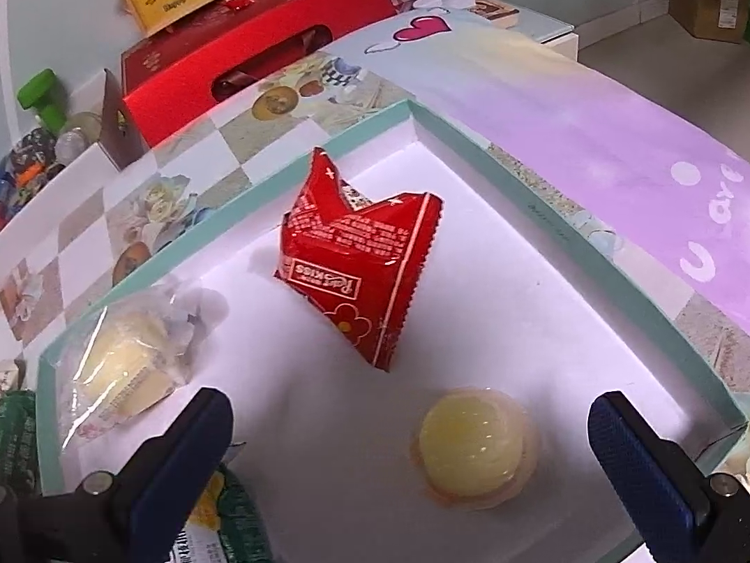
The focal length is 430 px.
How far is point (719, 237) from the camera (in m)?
0.175
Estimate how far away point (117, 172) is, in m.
0.350
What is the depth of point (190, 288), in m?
0.229
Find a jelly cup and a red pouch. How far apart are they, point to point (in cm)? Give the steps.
Jelly cup: at (476, 448), depth ~ 13.0 cm
Red pouch: at (361, 263), depth ~ 15.8 cm
Gap across the image ~ 7.2 cm
Depth gap = 15.8 - 13.0 = 2.8 cm
Distance = sqrt(gap across the image**2 + depth gap**2) = sqrt(7.2**2 + 2.8**2) = 7.7 cm
